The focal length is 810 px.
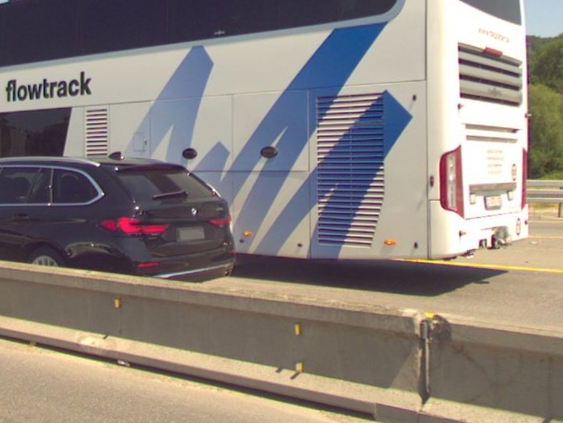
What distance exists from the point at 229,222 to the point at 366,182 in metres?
2.05

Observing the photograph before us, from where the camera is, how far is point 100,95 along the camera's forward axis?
10.9 meters

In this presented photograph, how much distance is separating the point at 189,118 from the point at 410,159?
291cm

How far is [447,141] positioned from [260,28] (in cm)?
256

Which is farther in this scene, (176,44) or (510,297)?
(176,44)

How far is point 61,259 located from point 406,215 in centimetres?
361

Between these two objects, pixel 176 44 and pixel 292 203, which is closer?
pixel 292 203

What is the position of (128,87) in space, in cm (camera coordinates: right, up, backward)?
(-204, 160, -1062)

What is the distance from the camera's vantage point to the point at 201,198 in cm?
731

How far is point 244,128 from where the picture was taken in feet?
31.8

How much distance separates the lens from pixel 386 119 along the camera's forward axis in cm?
880

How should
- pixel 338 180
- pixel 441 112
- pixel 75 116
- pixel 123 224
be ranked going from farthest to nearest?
pixel 75 116, pixel 338 180, pixel 441 112, pixel 123 224

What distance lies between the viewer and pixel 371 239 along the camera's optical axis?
8924mm

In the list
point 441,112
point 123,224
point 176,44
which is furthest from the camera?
point 176,44

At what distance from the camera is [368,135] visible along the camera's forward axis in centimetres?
896

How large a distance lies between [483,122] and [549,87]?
2264mm

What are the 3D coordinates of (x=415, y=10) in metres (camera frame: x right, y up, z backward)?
(1.35, 2.00, -8.51)

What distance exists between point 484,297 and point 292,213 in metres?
2.16

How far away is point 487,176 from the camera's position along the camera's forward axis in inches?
336

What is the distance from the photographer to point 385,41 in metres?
8.71

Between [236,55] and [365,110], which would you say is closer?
[365,110]

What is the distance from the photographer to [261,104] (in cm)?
953

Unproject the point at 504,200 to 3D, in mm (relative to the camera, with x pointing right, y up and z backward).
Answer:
(2294, 133, -9009)
